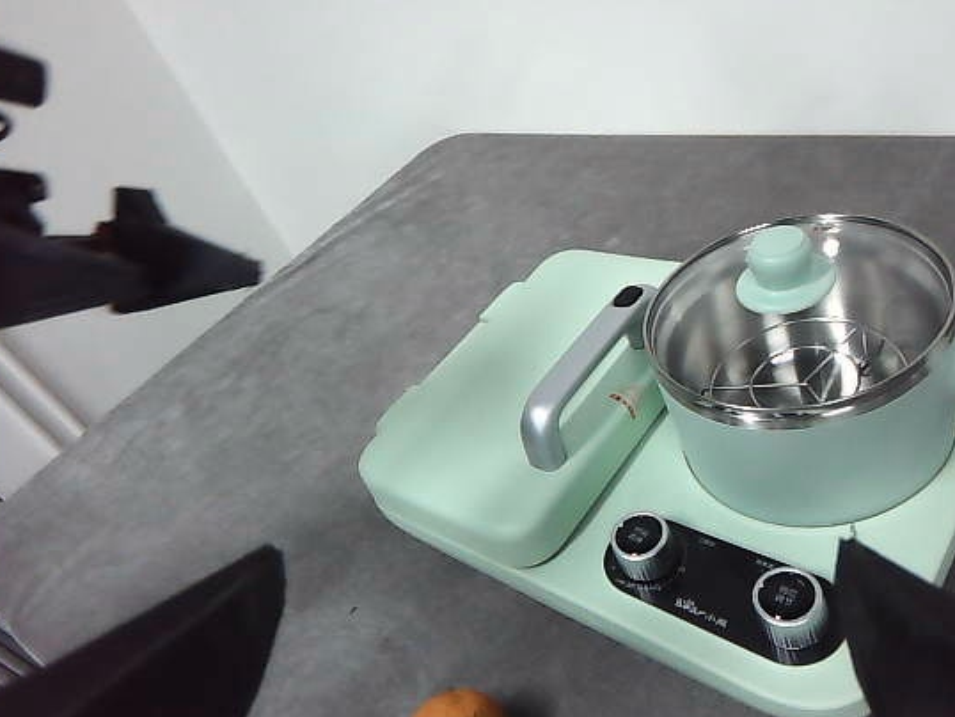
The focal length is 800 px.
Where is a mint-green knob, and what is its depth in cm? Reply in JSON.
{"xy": [787, 274], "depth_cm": 39.6}
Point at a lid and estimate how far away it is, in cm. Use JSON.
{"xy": [806, 318], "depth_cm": 42.0}
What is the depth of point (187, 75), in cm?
142.1
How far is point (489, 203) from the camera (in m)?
0.953
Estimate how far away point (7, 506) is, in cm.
81.4
